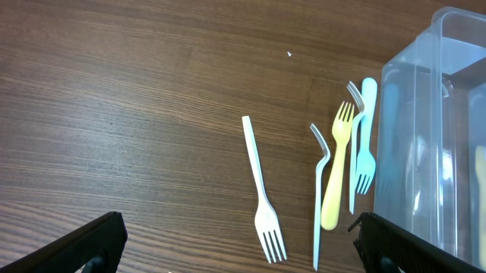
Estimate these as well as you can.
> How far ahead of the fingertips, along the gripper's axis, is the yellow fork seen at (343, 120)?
Approximately 22.6 centimetres.
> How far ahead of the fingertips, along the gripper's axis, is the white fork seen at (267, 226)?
Approximately 13.5 centimetres.
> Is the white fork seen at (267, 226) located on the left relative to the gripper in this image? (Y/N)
N
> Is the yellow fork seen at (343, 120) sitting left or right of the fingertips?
Easy: right.
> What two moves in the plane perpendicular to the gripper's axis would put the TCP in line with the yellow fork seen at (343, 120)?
Shift 13.1 centimetres right and 5.0 centimetres down.
